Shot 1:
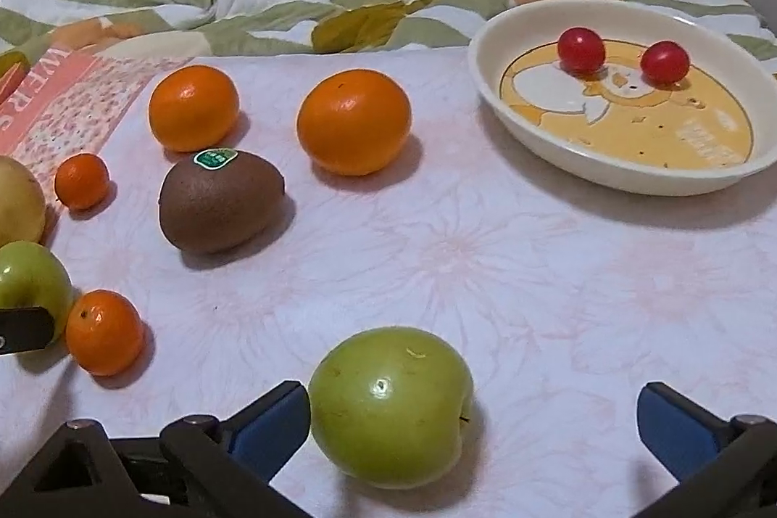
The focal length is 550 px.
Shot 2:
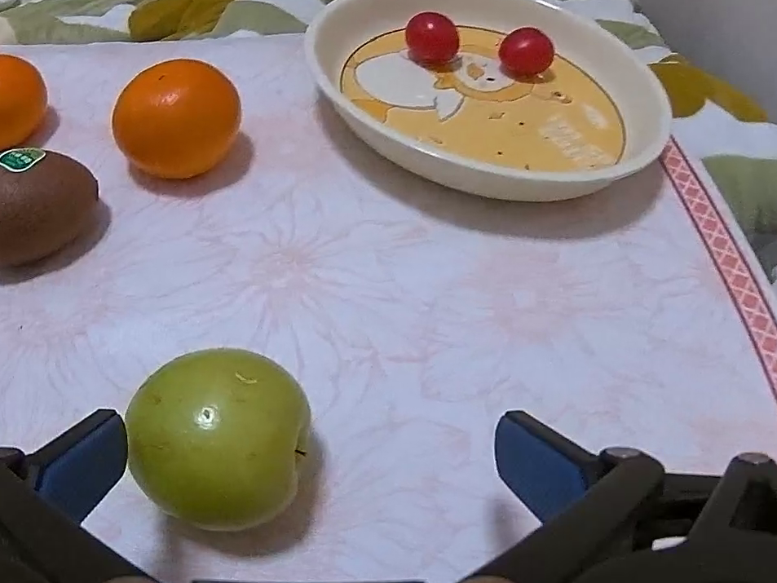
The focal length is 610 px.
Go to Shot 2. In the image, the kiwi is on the left.
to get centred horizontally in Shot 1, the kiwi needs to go right.
